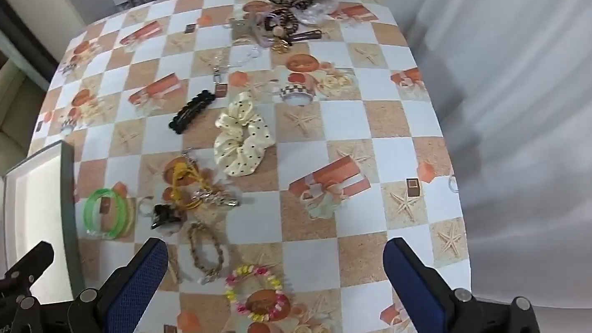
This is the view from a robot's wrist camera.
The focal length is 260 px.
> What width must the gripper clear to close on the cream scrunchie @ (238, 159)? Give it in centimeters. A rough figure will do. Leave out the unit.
7
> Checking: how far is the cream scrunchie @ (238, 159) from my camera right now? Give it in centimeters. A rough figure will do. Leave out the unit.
32
